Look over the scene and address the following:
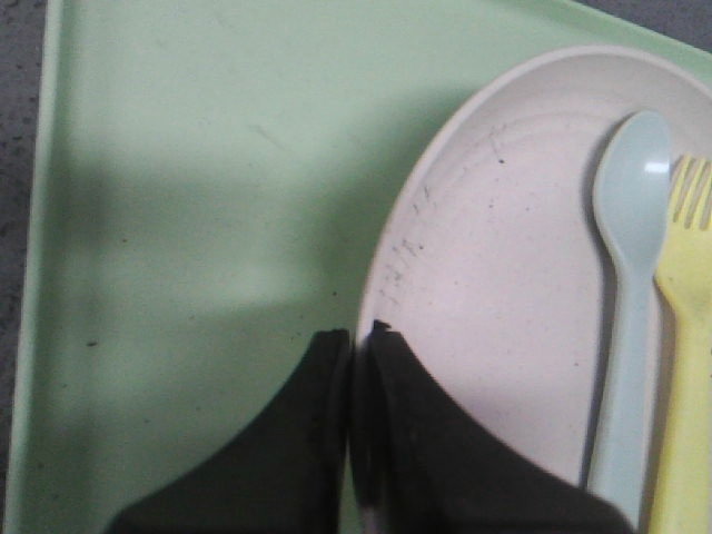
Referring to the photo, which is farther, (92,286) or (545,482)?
(92,286)

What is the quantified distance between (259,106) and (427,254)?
72mm

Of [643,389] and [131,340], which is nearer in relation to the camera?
[131,340]

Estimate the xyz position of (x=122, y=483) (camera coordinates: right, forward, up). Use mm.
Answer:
(-56, 132, -58)

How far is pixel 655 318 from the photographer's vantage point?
0.704ft

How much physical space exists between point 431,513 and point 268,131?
138 mm

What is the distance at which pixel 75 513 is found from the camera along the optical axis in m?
0.125

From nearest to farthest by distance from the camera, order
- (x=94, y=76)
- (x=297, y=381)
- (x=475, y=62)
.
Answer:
(x=297, y=381) < (x=94, y=76) < (x=475, y=62)

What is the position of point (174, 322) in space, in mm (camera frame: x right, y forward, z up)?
(-49, 147, -21)

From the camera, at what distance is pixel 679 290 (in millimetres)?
214

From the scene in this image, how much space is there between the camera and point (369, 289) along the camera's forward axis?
125 millimetres

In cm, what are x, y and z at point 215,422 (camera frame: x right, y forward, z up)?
(-3.8, 14.6, -4.8)

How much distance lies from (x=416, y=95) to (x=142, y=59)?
0.323 ft

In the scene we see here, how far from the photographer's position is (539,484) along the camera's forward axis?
64 mm

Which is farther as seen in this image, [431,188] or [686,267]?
[686,267]

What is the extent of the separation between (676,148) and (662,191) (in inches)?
0.70

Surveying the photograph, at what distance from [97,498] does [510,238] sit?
0.138m

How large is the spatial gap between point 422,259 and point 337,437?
7.8 cm

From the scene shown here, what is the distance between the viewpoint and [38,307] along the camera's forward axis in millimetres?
130

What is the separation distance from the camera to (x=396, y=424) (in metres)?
0.082

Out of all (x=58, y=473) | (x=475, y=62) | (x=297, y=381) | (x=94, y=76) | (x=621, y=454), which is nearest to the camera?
(x=297, y=381)

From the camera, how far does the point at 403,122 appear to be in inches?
8.00

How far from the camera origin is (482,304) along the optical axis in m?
0.176
